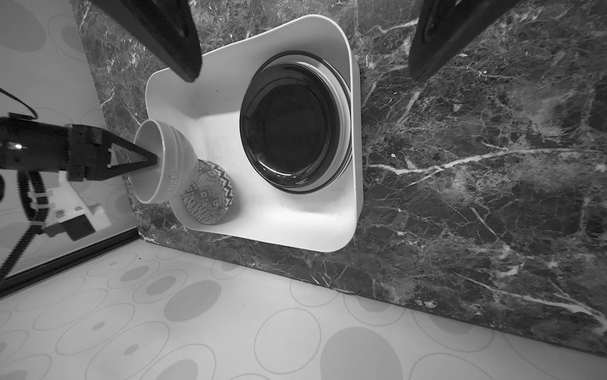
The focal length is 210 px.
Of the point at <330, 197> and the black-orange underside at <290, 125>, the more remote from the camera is the point at <330, 197>.
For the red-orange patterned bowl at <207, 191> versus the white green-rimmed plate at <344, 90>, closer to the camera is the white green-rimmed plate.
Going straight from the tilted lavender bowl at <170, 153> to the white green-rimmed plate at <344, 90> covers 244 mm.
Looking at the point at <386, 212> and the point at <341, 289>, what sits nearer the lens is the point at <386, 212>.
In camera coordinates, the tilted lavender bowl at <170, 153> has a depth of 293 mm.
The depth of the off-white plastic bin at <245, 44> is 263 mm.
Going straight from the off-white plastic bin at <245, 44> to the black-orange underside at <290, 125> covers 106 mm.
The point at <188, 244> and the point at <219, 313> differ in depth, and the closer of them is the point at <219, 313>.
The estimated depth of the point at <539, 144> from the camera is 222 mm.
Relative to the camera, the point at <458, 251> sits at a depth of 281 mm.
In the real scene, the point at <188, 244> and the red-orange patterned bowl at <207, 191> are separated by 247 mm, point to point.
